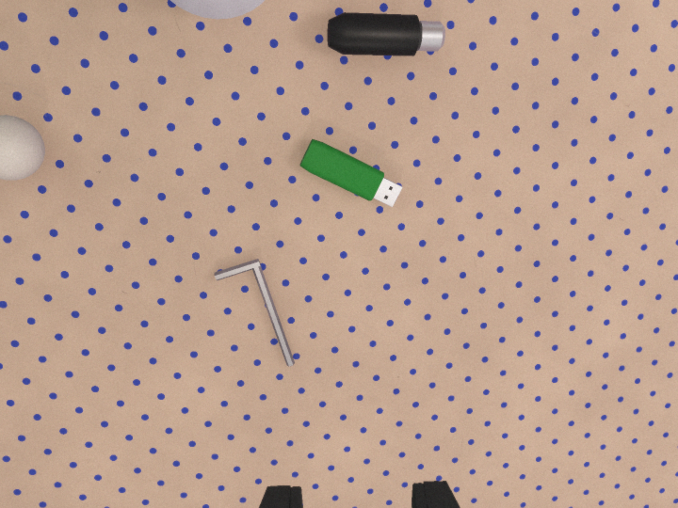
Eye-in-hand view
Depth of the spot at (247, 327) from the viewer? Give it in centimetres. 30.7 centimeters
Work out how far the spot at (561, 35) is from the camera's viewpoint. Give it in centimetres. 28.7 centimeters
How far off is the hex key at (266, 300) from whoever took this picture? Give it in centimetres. 30.0 centimeters
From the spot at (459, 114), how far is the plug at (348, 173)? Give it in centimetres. 6.7 centimeters
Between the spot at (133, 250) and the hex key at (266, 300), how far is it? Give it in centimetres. 7.4 centimeters
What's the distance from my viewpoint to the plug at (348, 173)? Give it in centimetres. 28.4 centimeters
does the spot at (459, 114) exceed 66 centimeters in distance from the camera no
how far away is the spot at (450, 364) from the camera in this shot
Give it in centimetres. 33.1 centimeters
